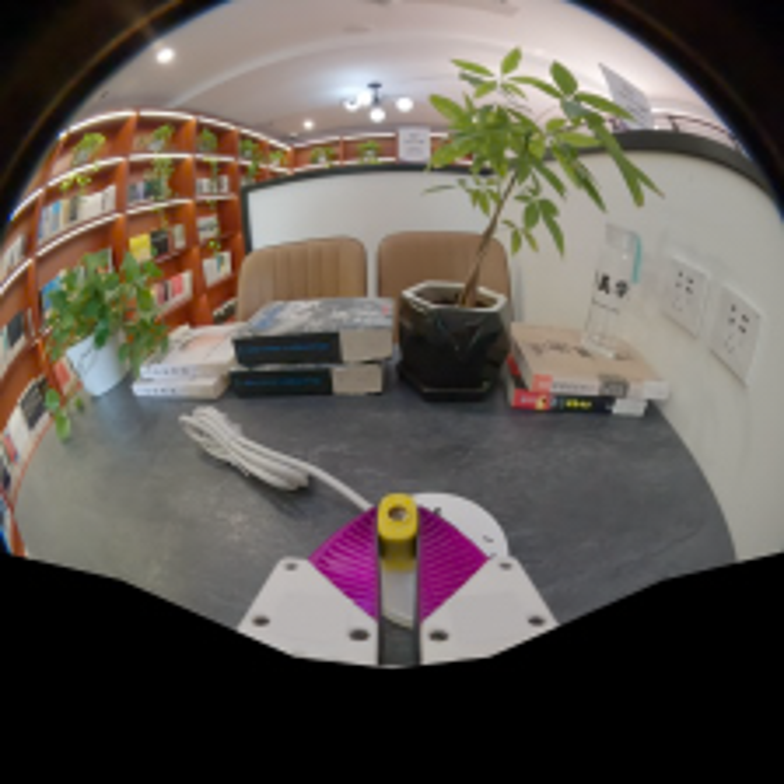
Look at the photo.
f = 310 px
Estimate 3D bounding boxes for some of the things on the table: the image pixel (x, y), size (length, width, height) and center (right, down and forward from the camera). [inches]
- white coiled cable: [218, 435]; [8.6, 1.4, 1.7]; [-5.0, 2.5, 10.2] in

